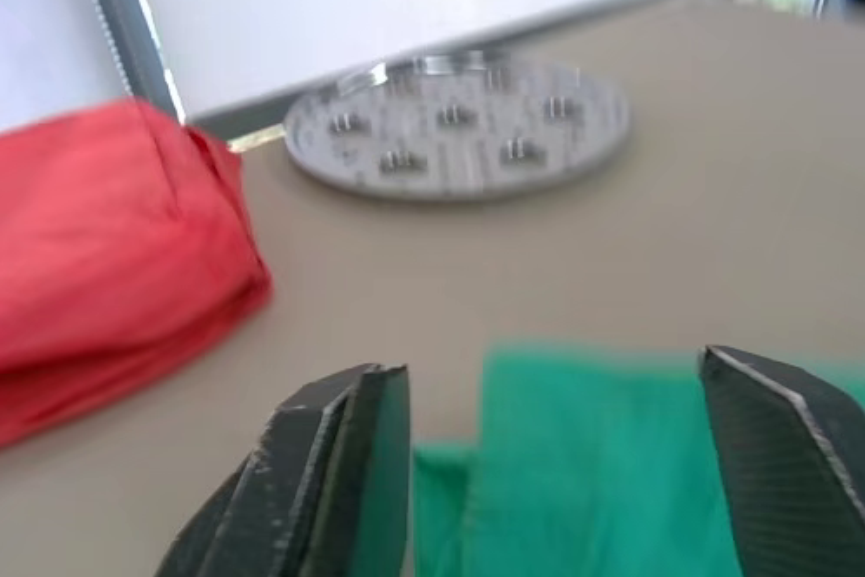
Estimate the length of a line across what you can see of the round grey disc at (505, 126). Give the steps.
Actual span ~ 22.6 cm
Edge pixels: (285, 126), (629, 126)
Span in pixels = 629 - 285 = 344 px
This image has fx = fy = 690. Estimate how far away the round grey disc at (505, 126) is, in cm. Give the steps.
Distance from the camera = focal length * actual span / span in pixels = 690 * 22.6 / 344 = 45.3 cm
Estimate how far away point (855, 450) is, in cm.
6.5
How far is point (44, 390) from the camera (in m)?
0.25
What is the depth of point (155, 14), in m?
0.53
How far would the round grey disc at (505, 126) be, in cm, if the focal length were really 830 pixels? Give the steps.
Distance from the camera = focal length * actual span / span in pixels = 830 * 22.6 / 344 = 54.5 cm
